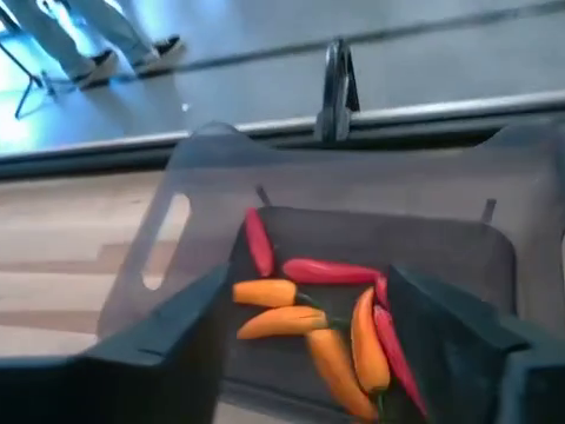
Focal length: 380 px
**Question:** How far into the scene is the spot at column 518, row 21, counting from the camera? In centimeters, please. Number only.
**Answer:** 152.9

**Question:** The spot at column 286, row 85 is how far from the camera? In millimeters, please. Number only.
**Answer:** 1714

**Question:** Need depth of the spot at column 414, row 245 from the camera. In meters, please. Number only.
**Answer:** 0.238

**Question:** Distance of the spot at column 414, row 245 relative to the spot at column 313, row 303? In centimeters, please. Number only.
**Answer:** 7.2

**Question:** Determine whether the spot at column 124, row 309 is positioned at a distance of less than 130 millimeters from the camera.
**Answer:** No.

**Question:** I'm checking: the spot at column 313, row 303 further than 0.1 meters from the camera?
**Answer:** Yes.

